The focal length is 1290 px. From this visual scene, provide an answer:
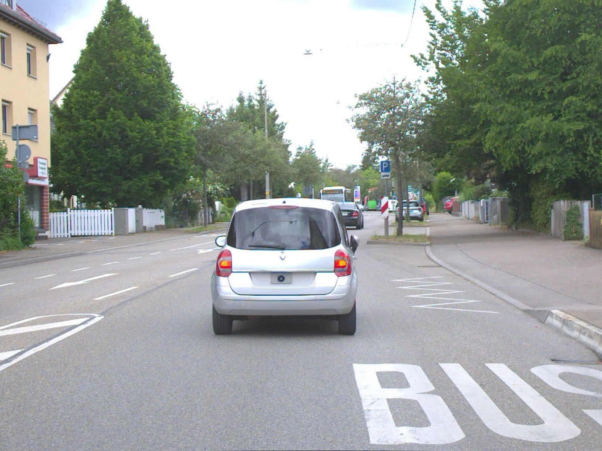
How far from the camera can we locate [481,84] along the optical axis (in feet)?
142

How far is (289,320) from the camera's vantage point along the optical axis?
14182 mm

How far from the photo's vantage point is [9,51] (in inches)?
2033

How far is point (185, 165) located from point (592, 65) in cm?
3399

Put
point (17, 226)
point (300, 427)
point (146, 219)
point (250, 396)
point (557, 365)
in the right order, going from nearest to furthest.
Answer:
1. point (300, 427)
2. point (250, 396)
3. point (557, 365)
4. point (17, 226)
5. point (146, 219)

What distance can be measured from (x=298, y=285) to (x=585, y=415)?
5057 mm

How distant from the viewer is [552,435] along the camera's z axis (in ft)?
27.7

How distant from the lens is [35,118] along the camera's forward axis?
181ft

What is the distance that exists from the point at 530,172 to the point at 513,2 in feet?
19.7

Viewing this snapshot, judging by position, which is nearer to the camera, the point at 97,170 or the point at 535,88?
the point at 535,88

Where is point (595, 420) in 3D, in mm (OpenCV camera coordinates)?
(2067, 1364, 9048)

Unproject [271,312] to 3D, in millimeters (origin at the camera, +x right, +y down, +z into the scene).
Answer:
(-320, 924, 13815)

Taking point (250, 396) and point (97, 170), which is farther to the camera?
point (97, 170)

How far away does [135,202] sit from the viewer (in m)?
67.2

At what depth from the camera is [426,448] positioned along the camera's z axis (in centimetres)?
805

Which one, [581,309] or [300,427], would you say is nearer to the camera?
[300,427]

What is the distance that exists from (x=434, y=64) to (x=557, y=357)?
32997 mm

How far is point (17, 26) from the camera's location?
52928 millimetres

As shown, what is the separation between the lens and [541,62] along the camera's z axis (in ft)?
136

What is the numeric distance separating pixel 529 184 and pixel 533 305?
3106cm

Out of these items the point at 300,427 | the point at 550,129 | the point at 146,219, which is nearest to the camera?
the point at 300,427

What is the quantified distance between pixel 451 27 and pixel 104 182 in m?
24.5

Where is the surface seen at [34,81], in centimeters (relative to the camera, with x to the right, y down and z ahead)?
(-1133, -609, 5495)
